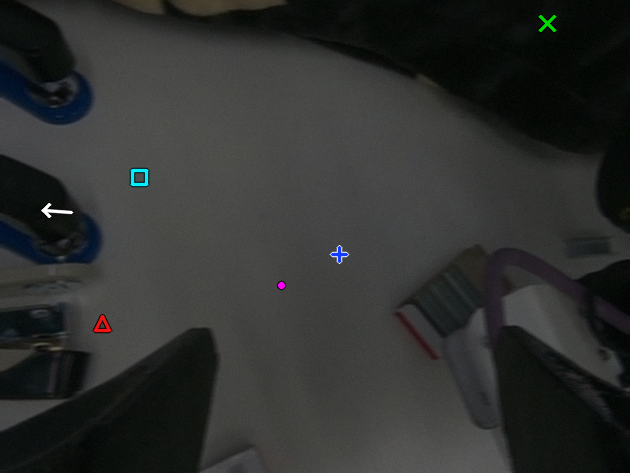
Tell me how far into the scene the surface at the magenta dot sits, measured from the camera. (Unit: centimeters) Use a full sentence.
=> Measured from the camera, the surface at the magenta dot is 37.2 cm away.
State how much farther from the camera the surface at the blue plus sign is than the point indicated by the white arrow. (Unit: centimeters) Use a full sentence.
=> How much farther the surface at the blue plus sign is than the point indicated by the white arrow from the camera: 8.3 cm.
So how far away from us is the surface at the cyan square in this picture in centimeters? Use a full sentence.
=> The camera depth at the surface at the cyan square is 37.9 cm.
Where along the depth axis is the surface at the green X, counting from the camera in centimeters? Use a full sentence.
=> Seen from the camera, the surface at the green X lies at a depth of 36.2 cm.
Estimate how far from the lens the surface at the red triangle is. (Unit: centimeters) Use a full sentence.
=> Along the camera's viewing axis, the surface at the red triangle is 34.7 cm out.
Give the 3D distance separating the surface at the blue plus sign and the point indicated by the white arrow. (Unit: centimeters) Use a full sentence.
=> The direct distance between the surface at the blue plus sign and the point indicated by the white arrow works out to 16.9 cm.
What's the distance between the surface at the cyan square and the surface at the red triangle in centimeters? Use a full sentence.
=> The estimated distance from the surface at the red triangle to the surface at the cyan square is 9.1 cm.
